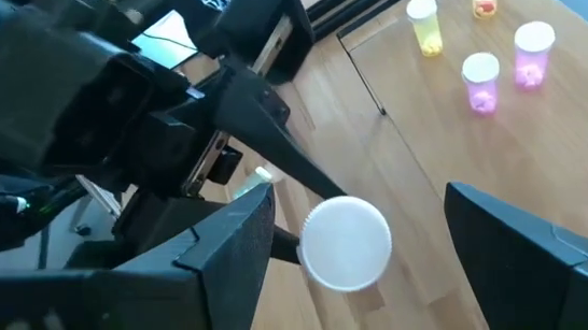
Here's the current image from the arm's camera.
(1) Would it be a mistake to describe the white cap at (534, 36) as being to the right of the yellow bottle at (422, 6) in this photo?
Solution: no
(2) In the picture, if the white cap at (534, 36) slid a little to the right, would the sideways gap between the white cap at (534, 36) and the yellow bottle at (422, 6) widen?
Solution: yes
